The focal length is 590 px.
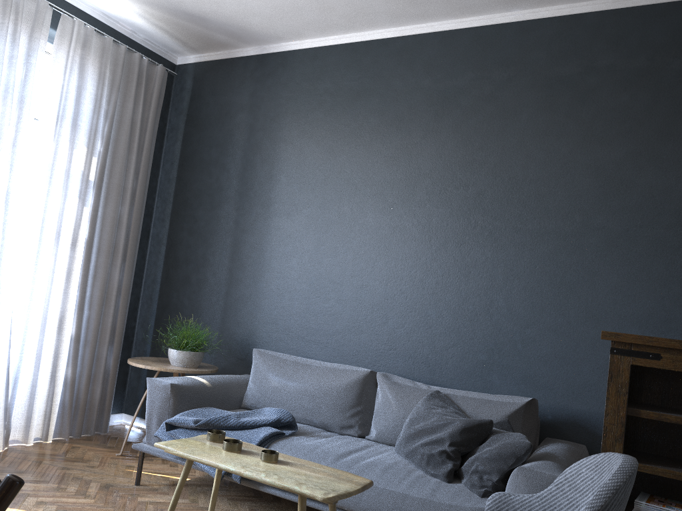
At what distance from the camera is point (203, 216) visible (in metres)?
4.53

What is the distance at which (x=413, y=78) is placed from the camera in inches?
150

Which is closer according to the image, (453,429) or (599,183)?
(453,429)

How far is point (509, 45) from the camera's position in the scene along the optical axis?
352 centimetres

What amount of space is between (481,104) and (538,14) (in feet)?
1.95

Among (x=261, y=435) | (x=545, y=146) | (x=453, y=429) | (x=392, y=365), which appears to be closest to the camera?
(x=453, y=429)

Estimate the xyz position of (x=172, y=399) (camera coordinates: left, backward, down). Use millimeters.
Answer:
(937, -3290, 751)

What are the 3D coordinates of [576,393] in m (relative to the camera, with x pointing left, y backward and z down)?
(-1.24, -3.10, 0.68)

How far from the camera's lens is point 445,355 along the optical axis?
3.47m

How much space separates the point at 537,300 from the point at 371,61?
1935mm

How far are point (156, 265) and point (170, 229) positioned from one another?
1.02ft

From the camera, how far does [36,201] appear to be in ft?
12.2

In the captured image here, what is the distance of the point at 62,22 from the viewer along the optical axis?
12.4ft

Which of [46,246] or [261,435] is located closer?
[261,435]

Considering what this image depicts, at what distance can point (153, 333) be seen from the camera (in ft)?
15.2

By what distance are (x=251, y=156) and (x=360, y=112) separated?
3.02 ft

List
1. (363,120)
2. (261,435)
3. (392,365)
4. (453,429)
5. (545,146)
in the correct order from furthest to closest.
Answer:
1. (363,120)
2. (392,365)
3. (545,146)
4. (261,435)
5. (453,429)

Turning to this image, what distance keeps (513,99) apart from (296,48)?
1681mm

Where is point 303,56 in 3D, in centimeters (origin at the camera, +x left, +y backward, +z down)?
(27, -426, -151)

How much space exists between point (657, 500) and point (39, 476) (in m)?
3.12

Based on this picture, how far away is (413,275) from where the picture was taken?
3630 mm

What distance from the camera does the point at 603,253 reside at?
3124 millimetres

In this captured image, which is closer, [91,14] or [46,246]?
[46,246]
